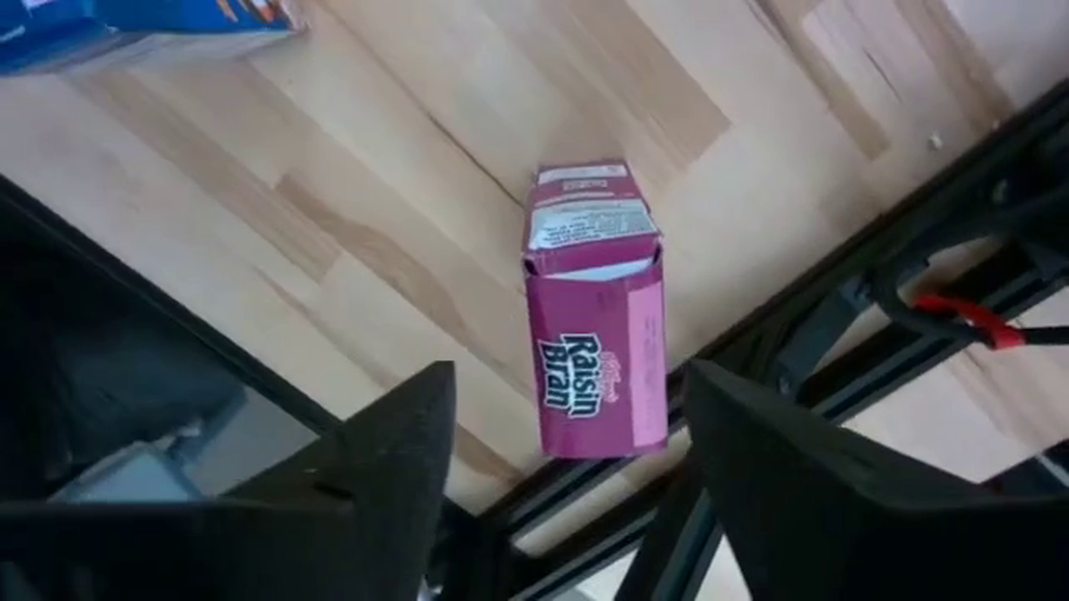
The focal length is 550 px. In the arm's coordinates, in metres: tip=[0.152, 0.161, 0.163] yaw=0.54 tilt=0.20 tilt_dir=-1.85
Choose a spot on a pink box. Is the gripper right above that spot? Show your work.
Pink box: pixel (595, 308)
Going straight down, the gripper lands at: (594, 287)
Offset right in the picture ≈ 0.000 m
Offset up in the picture ≈ -0.006 m
Picture right, in the arm's axes = (cos(yaw), sin(yaw)) = (cos(0.54), sin(0.54)) = (0.858, 0.514)
Picture up, in the arm's axes = (-sin(yaw), cos(yaw)) = (-0.514, 0.858)
Move = offset right · picture right + offset up · picture up = 0.000 · (0.858, 0.514) + (-0.006) · (-0.514, 0.858) = (0.003, -0.005) m
Goal = tip + move = (0.152, 0.161) + (0.003, -0.005) = (0.155, 0.156) m
Distance to move = √(0.003² + (-0.005)²) = 0.006 m
Lined up (within 0.02 m)? 0.006 < 0.02, so yes
